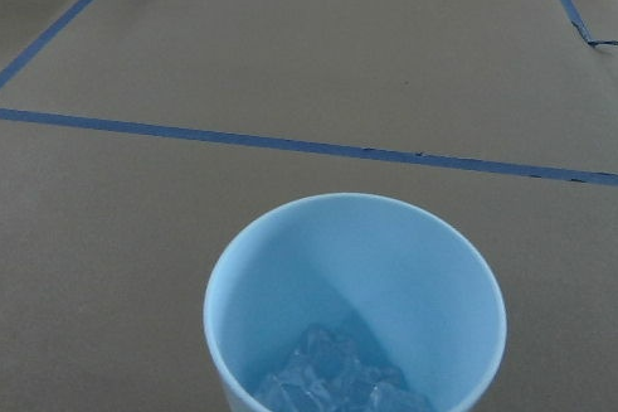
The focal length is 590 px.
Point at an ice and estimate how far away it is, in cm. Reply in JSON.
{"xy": [324, 391], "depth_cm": 18.5}
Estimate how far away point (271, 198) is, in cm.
30.5
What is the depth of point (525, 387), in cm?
23.0
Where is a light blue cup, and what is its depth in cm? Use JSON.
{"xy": [366, 265], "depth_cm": 19.1}
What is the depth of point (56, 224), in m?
0.282
